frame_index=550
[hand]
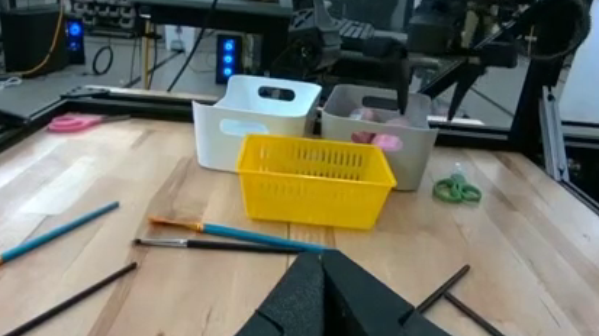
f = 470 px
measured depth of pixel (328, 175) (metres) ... 0.539
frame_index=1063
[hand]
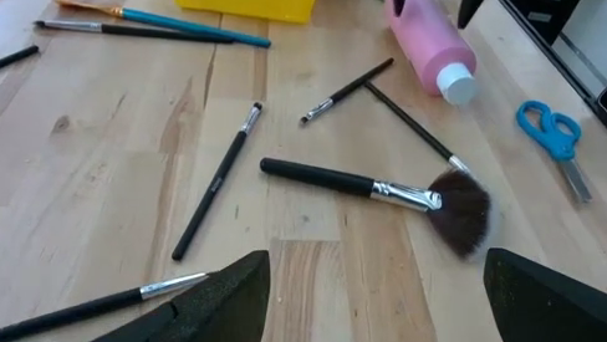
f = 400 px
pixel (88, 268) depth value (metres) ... 0.198
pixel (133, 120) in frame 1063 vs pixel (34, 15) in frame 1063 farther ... pixel (34, 15) in frame 1063
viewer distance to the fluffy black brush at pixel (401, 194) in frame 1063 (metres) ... 0.242
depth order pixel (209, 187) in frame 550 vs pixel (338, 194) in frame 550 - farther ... pixel (209, 187) in frame 550
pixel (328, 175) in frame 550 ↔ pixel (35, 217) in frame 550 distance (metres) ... 0.304
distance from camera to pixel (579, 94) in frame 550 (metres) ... 3.573
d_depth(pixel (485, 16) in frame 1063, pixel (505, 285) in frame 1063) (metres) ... 0.409
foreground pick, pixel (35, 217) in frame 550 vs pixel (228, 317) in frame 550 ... pixel (228, 317) in frame 550
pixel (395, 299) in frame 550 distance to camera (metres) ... 0.079
